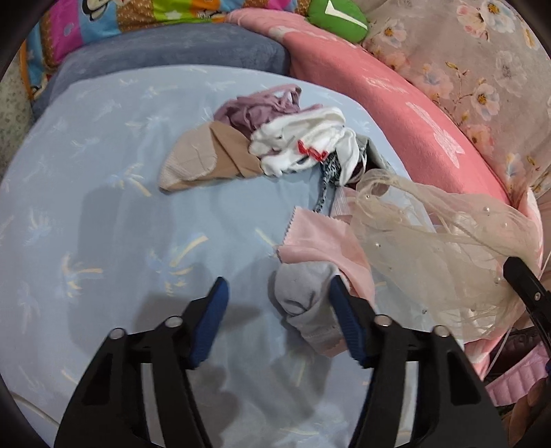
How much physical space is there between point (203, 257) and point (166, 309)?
4.8 cm

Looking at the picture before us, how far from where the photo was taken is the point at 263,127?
0.165 metres

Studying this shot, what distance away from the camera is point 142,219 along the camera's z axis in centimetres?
14.3

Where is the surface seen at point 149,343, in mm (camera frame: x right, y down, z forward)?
(-51, 46, 62)

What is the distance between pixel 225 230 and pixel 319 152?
0.109 meters

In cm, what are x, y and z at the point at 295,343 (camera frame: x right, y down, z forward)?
(1.1, 8.7, 13.9)

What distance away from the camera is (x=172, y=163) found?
15.3 cm

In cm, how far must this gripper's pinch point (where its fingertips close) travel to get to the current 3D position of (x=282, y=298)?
1.6

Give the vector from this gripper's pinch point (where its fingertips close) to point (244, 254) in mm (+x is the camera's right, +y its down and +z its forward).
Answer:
(-27, -13, 28)

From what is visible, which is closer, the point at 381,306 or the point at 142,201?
the point at 142,201

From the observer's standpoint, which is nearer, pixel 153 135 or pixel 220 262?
pixel 220 262

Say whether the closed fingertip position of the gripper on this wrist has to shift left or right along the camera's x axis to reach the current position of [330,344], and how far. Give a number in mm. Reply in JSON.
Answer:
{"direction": "right", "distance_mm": 33}

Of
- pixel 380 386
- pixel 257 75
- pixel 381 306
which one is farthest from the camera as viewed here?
pixel 257 75

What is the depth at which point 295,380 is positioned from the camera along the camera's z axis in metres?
0.124

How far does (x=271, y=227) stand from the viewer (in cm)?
17.7

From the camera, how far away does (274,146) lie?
0.602ft

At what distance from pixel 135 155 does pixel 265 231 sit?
149 millimetres

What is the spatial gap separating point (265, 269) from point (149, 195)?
4.54 inches

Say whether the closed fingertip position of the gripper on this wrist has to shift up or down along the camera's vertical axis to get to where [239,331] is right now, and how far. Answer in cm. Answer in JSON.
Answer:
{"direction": "down", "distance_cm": 3.9}

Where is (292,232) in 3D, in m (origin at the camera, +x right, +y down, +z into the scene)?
(0.010, 0.006, 0.180)

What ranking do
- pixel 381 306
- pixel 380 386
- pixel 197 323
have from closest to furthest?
1. pixel 380 386
2. pixel 197 323
3. pixel 381 306

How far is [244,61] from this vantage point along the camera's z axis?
0.471 m

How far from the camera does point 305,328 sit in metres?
0.128

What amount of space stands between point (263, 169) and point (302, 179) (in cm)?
4.5

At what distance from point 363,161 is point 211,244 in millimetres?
161

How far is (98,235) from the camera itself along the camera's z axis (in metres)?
0.123

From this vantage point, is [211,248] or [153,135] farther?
[153,135]
